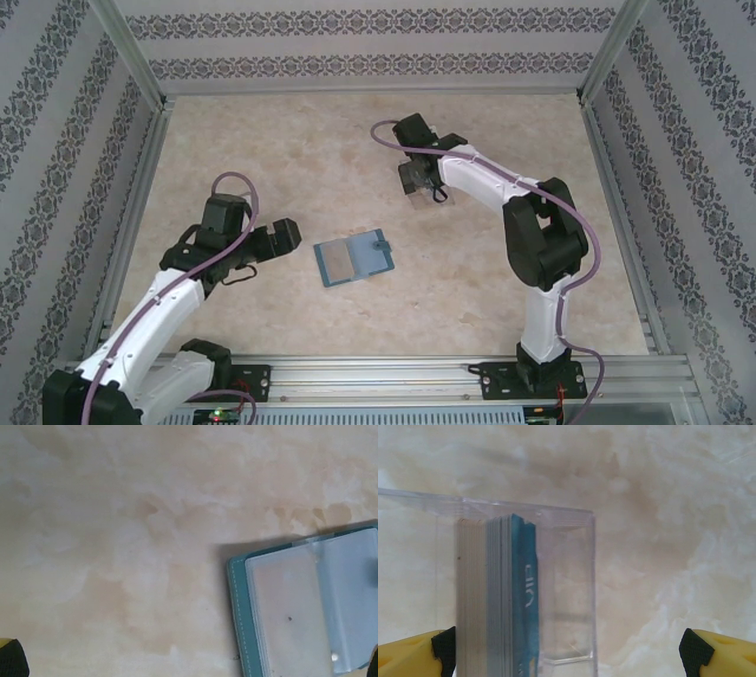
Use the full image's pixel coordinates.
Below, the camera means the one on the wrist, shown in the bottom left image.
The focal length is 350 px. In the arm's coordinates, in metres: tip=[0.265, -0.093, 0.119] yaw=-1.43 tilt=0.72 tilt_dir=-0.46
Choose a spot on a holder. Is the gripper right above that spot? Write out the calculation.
Holder: pixel (318, 611)
Spot straight below the gripper: (105, 614)
Offset right in the image ≈ 0.143 m
Offset up in the image ≈ -0.002 m
Image right, in the arm's axes = (cos(yaw), sin(yaw)) = (cos(-1.43), sin(-1.43)) = (0.140, -0.990)
Image up, in the arm's axes = (-sin(yaw), cos(yaw)) = (0.990, 0.140)
Move = offset right × image right + offset up × image up = 0.143 × (0.140, -0.990) + (-0.002) × (0.990, 0.140) = (0.018, -0.142) m
Goal = tip + move = (0.265, -0.093) + (0.018, -0.142) = (0.283, -0.235) m
Distance to move = √(0.018² + (-0.142)²) = 0.143 m
Lined up (within 0.02 m)? 0.143 ≥ 0.02, so no
